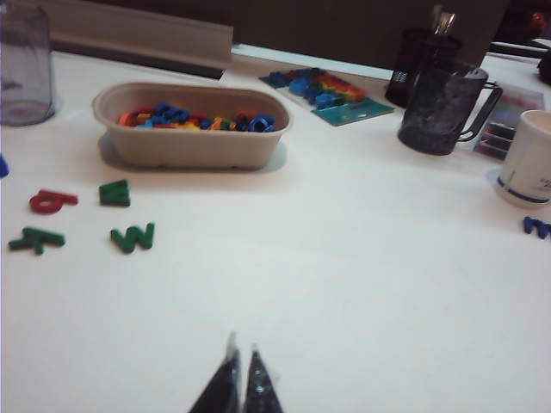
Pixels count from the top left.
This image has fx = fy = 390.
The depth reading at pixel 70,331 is 23 cm.
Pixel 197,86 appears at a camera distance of 43 cm.
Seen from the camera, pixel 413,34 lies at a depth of 59 cm.
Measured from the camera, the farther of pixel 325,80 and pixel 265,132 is pixel 325,80.
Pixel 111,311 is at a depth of 25 cm.
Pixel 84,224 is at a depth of 31 cm.
